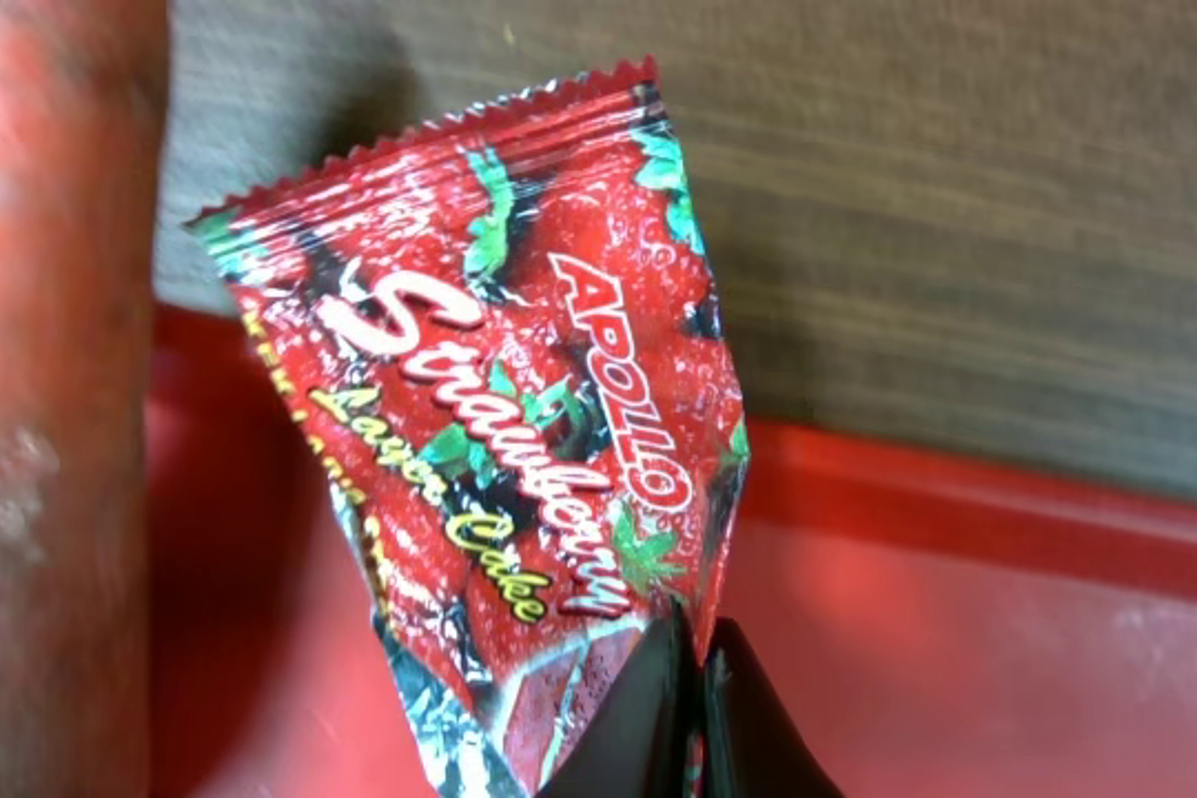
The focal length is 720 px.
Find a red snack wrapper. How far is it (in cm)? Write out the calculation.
Location: (510, 380)
Opposite edges: (345, 536), (740, 404)
Size in pixels = √((740 − 345)² + (536 − 404)²) = 416 px
Physical size ≈ 5.5 cm
Distance = focal length × physical size / size in pixels = 720 × 5.5 / 416 = 9.5 cm
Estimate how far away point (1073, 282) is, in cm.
11.3
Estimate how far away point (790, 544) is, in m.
0.11
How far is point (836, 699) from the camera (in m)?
0.11
